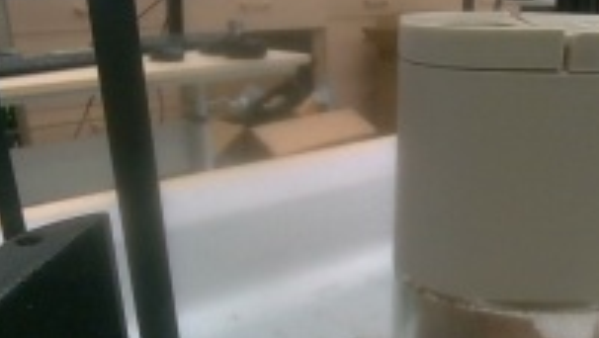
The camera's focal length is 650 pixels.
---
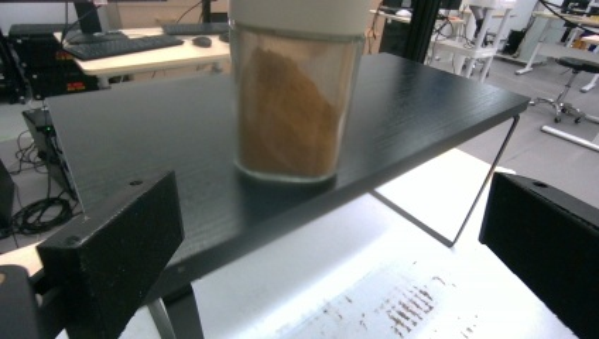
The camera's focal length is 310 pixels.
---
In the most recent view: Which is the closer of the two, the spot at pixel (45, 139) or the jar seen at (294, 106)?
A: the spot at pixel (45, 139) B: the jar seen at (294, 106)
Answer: B
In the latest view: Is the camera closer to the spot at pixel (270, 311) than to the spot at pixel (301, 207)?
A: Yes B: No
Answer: B
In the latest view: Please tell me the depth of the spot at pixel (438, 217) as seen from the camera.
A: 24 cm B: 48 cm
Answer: B
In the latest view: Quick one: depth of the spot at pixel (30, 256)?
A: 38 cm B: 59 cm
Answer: A
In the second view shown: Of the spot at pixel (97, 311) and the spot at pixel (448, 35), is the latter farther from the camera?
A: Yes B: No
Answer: A
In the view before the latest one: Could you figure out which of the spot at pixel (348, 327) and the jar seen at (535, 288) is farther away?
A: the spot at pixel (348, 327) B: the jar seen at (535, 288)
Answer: A
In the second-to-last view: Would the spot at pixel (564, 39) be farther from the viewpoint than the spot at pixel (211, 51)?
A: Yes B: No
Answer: B
